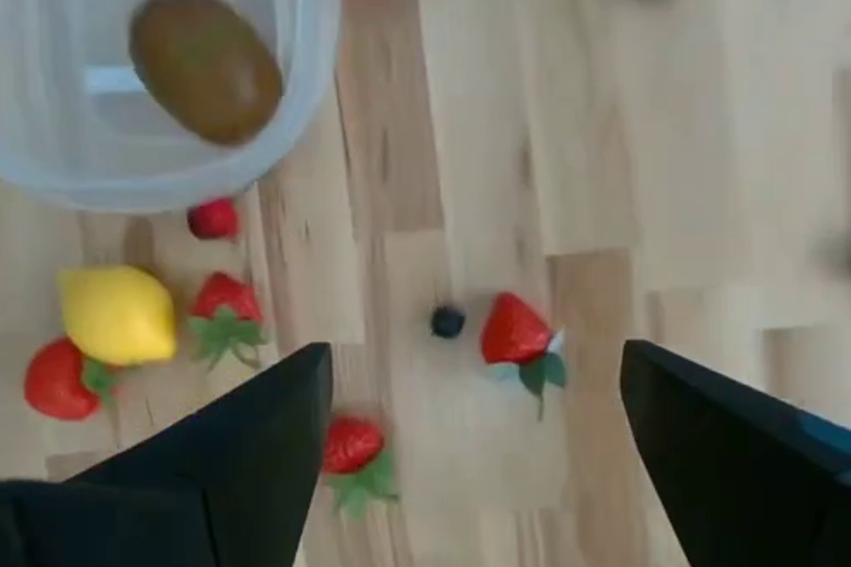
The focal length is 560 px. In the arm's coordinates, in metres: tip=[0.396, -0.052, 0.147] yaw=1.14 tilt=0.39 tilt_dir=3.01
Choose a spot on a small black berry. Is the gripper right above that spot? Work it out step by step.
Small black berry: at (447, 318)
Going straight down, the gripper lands at: (491, 317)
Offset right in the picture: about -0.019 m
Offset up in the picture: about -0.001 m
Picture right, in the arm's axes = (cos(yaw), sin(yaw)) = (cos(1.14), sin(1.14)) = (0.418, 0.909)
Picture up, in the arm's axes = (-sin(yaw), cos(yaw)) = (-0.909, 0.418)
Move = offset right * picture right + offset up * picture up = -0.019 * (0.418, 0.909) + (-0.001) * (-0.909, 0.418) = (-0.007, -0.018) m
Goal = tip + move = (0.396, -0.052) + (-0.007, -0.018) = (0.389, -0.070) m
Length of the move = sqrt((-0.007)^2 + (-0.018)^2) = 0.019 m
Lined up (within 0.02 m)? 0.019 < 0.02, so yes
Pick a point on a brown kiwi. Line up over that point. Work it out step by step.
Brown kiwi: at (203, 60)
Going straight down, the gripper lands at: (491, 317)
Offset right in the picture: about -0.116 m
Offset up in the picture: about 0.105 m
Picture right, in the arm's axes = (cos(yaw), sin(yaw)) = (cos(1.14), sin(1.14)) = (0.418, 0.909)
Picture up, in the arm's axes = (-sin(yaw), cos(yaw)) = (-0.909, 0.418)
Move = offset right * picture right + offset up * picture up = -0.116 * (0.418, 0.909) + 0.105 * (-0.909, 0.418) = (-0.144, -0.062) m
Goal = tip + move = (0.396, -0.052) + (-0.144, -0.062) = (0.252, -0.114) m
Length of the move = sqrt((-0.144)^2 + (-0.062)^2) = 0.157 m
Lined up already (within 0.02 m)? 0.157 >= 0.02, so no
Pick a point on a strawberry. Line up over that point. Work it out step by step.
Strawberry: at (226, 317)
Going straight down, the gripper lands at: (491, 317)
Offset right in the picture: about -0.115 m
Offset up in the picture: about 0.000 m
Picture right, in the arm's axes = (cos(yaw), sin(yaw)) = (cos(1.14), sin(1.14)) = (0.418, 0.909)
Picture up, in the arm's axes = (-sin(yaw), cos(yaw)) = (-0.909, 0.418)
Move = offset right * picture right + offset up * picture up = -0.115 * (0.418, 0.909) + 0.000 * (-0.909, 0.418) = (-0.048, -0.105) m
Goal = tip + move = (0.396, -0.052) + (-0.048, -0.105) = (0.348, -0.157) m
Length of the move = sqrt((-0.048)^2 + (-0.105)^2) = 0.115 m
Lined up already (within 0.02 m)? 0.115 >= 0.02, so no
